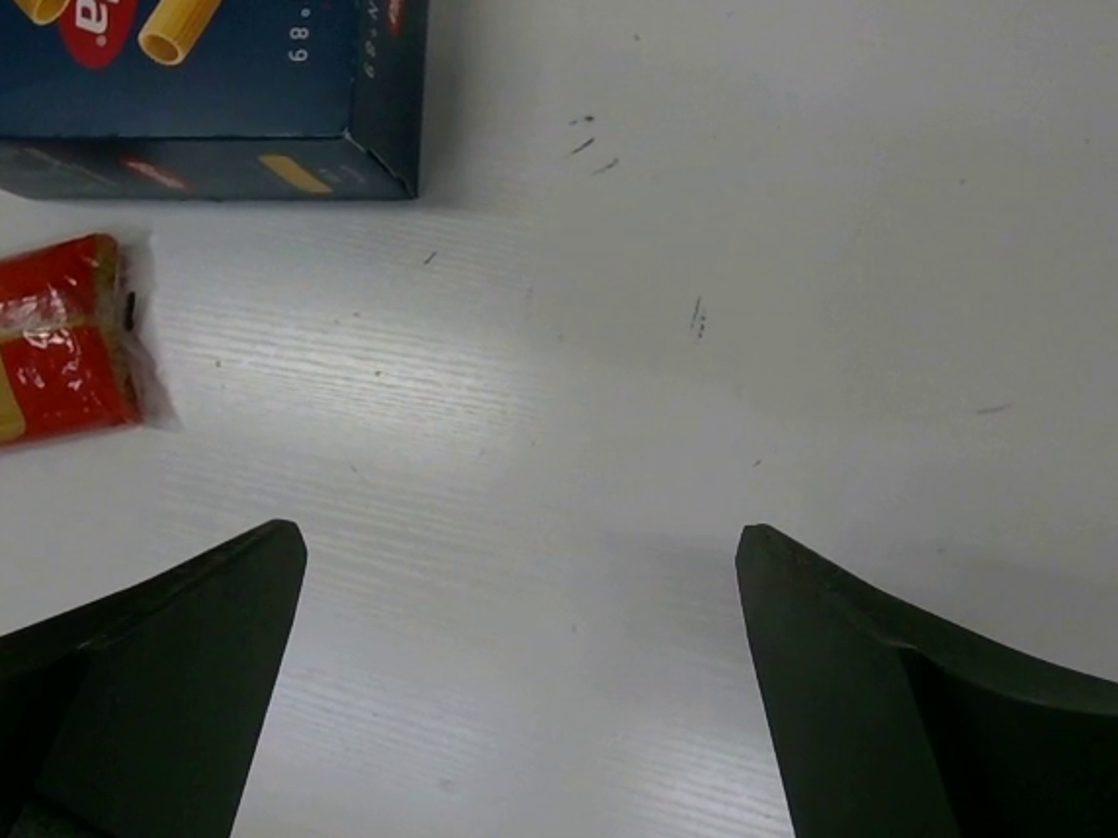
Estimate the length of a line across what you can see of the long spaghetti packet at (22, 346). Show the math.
Physical size ≈ 8.0 cm
Endpoints: (7, 259), (38, 440)
Apparent size = √((38 − 7)² + (440 − 259)²) = 184 px
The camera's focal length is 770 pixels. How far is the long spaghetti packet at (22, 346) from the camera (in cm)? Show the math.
Depth = focal length × physical size ÷ apparent size = 770 × 8.0 ÷ 184 = 33.5 cm
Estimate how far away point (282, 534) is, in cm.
14.1
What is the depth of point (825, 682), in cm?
10.3
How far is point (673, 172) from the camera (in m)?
0.32
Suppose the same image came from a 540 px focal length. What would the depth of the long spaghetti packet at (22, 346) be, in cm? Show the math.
Depth = focal length × physical size ÷ apparent size = 540 × 8.0 ÷ 184 = 23.5 cm
